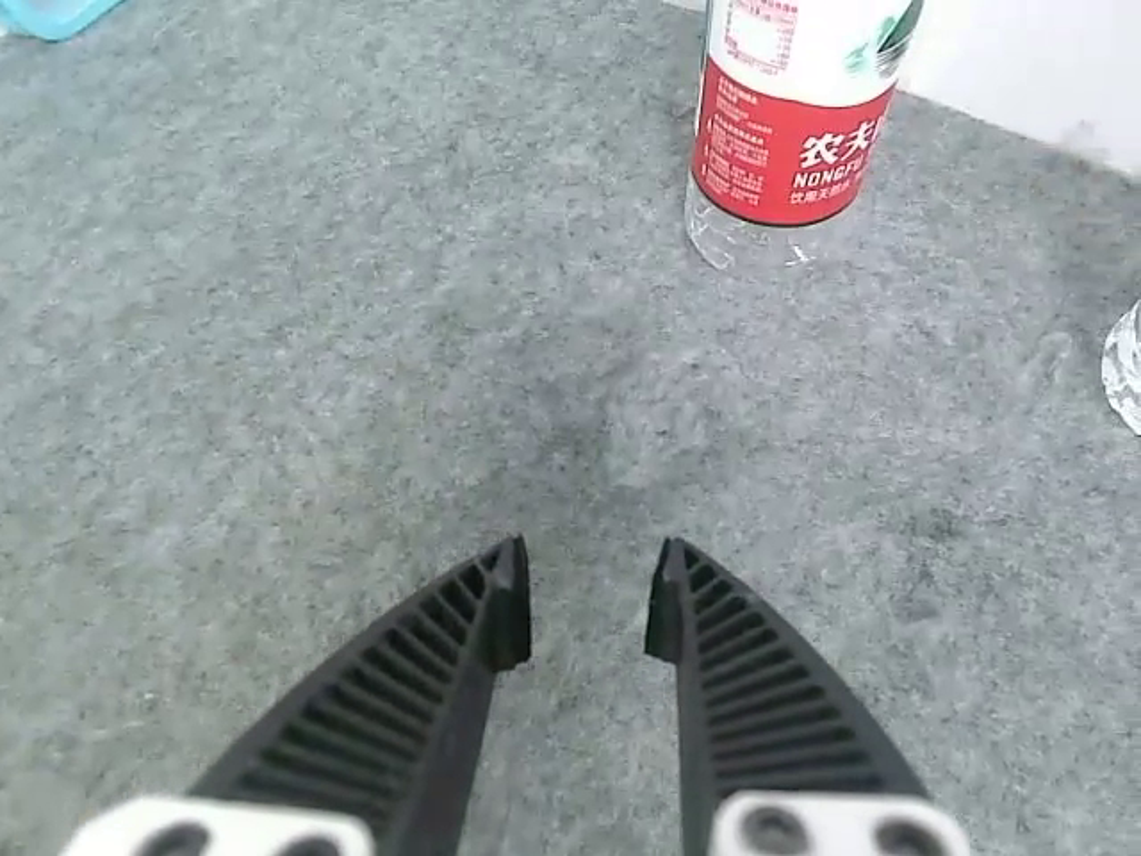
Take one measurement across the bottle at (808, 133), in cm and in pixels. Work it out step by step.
Physical size ~ 5.7 cm
Edges: (696, 120), (875, 141)
Apparent size = sqrt((875 - 696)**2 + (141 - 120)**2) = 180 px
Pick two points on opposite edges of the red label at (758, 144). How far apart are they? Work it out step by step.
Physical size ~ 5.5 cm
Edges: (697, 134), (866, 162)
Apparent size = sqrt((866 - 697)**2 + (162 - 134)**2) = 171 px
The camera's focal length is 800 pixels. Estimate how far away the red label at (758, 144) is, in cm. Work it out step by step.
Depth = focal length * physical size / apparent size = 800 * 5.5 / 171 = 25.7 cm
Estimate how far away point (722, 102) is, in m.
0.248
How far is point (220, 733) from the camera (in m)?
0.240
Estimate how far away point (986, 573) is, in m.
0.258
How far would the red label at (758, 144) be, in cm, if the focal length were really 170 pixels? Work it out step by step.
Depth = focal length * physical size / apparent size = 170 * 5.5 / 171 = 5.5 cm
